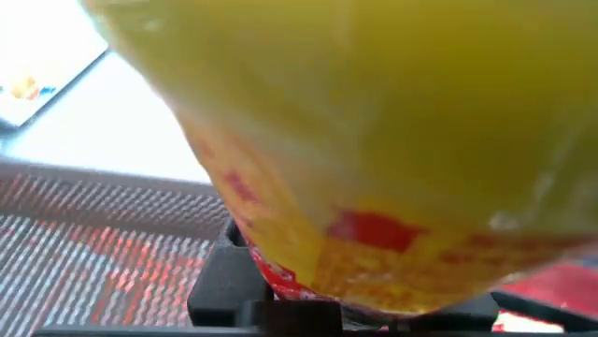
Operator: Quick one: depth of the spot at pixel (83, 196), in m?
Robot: 0.338
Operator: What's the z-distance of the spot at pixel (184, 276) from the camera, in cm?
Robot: 33.1
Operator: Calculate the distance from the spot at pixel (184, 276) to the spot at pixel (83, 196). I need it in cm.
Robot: 14.5
